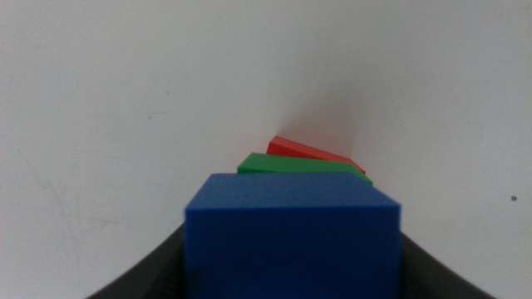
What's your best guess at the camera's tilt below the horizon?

87 degrees.

